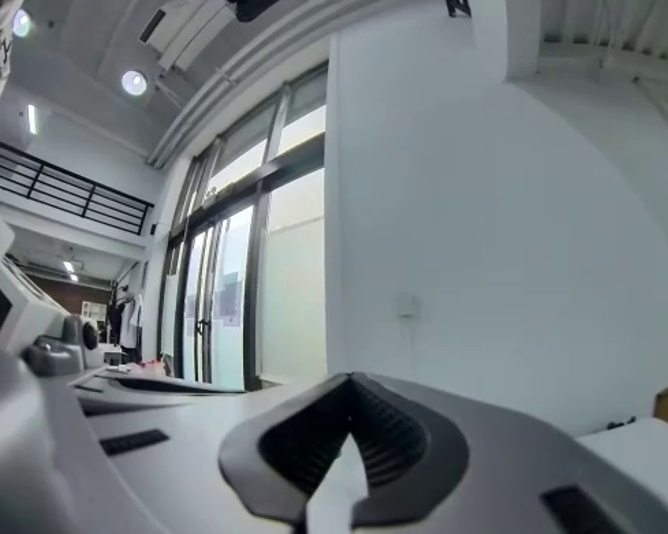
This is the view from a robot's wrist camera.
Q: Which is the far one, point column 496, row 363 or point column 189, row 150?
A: point column 189, row 150
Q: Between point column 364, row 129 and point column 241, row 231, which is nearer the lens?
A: point column 364, row 129
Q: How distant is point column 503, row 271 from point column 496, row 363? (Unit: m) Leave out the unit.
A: 0.331
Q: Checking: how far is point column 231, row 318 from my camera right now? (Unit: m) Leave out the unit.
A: 1.780
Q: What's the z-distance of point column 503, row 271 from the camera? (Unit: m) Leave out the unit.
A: 0.598
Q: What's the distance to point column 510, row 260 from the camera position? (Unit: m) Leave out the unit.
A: 0.591
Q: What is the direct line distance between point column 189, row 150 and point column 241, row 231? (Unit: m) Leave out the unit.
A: 3.139
